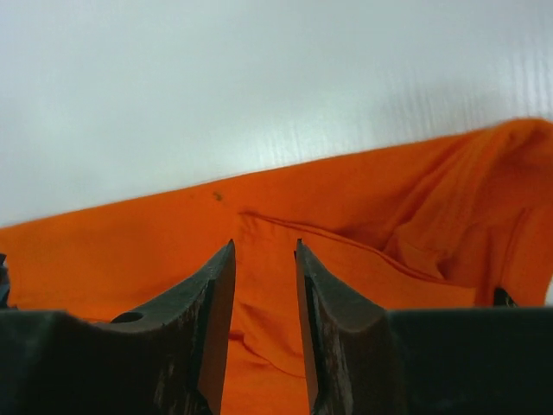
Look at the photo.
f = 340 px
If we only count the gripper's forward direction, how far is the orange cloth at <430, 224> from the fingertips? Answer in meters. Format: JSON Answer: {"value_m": 0.031}
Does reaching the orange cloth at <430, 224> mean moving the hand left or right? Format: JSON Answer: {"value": "right"}
